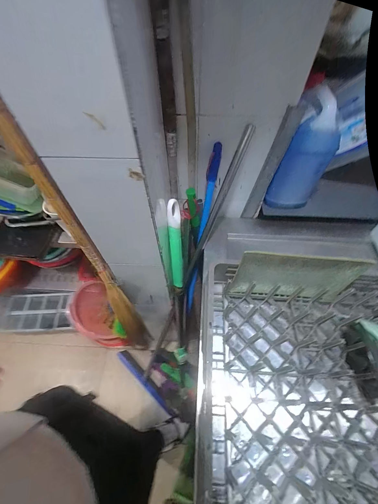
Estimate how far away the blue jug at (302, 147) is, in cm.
57.2
